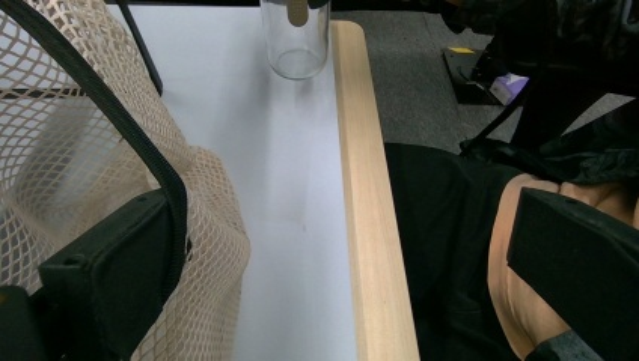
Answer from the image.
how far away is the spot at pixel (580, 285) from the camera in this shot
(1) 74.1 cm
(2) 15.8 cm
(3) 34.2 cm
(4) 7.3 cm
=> 4
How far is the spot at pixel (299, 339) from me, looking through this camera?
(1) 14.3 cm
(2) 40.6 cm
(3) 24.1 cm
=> 3
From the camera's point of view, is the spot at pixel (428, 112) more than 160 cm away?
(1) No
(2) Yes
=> 1
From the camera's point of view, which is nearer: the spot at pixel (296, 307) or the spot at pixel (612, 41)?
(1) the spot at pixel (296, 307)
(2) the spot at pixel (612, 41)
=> 1
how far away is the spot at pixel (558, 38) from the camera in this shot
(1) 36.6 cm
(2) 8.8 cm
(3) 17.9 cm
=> 1
